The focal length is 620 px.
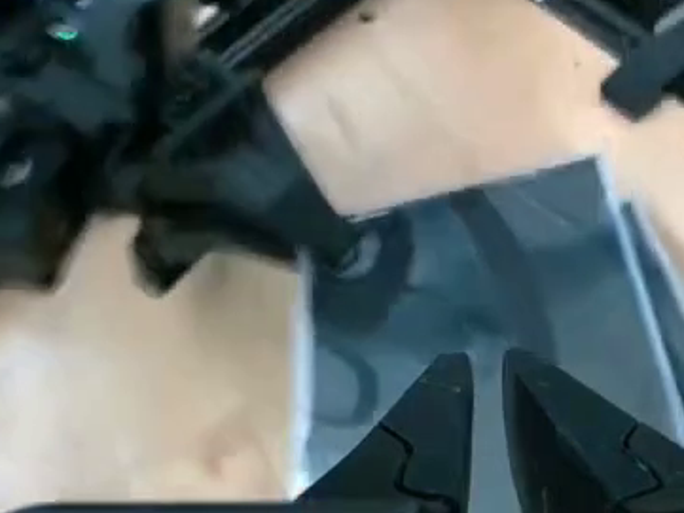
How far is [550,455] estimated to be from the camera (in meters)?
0.075

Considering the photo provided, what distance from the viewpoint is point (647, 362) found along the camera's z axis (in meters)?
0.184

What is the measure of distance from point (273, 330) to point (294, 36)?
19.0 cm

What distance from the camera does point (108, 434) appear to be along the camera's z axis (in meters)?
0.316

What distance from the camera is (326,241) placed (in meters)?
0.253

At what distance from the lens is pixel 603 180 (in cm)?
22.4

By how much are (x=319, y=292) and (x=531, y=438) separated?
7.19 inches

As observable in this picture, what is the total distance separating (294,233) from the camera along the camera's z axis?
0.250 metres

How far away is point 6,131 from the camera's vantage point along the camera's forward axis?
0.698ft

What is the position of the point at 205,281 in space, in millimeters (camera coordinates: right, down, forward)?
(-69, 13, 330)

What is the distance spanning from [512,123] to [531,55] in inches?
1.57

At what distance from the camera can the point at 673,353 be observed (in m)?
0.184

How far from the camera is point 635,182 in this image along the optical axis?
0.225 meters

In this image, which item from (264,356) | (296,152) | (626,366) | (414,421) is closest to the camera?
(414,421)

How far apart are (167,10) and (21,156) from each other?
0.070m

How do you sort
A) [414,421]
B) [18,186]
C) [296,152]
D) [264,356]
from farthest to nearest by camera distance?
[264,356]
[296,152]
[18,186]
[414,421]

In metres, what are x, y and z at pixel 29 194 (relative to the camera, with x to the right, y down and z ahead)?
(-0.101, -0.020, 0.215)

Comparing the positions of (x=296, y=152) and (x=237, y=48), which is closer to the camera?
(x=296, y=152)

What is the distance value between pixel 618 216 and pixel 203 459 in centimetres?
20.1

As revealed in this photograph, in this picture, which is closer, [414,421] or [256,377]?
[414,421]

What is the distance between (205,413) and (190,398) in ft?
0.046

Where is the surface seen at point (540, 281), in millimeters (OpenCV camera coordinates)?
(73, 9, 217)

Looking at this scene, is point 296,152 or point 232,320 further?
point 232,320
